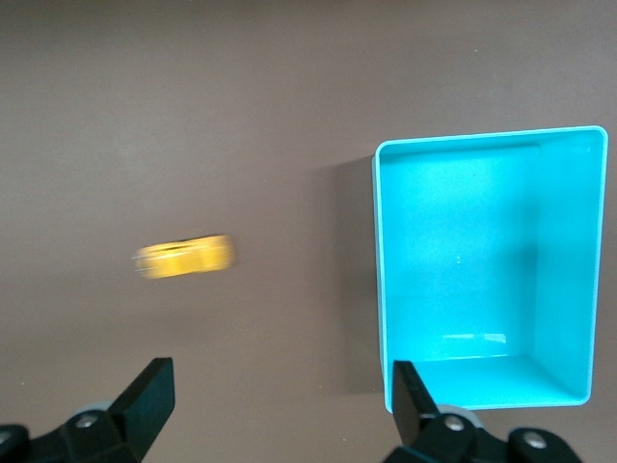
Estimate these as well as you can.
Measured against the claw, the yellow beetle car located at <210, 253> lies left.
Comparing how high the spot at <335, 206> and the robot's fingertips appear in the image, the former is higher.
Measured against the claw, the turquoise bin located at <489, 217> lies right.
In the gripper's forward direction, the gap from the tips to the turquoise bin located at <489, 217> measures 339 millimetres.
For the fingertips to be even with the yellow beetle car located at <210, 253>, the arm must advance 356 millimetres.
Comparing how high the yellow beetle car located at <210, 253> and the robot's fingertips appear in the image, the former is higher.
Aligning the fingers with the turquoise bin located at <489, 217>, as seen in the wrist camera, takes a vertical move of 41 millimetres up.
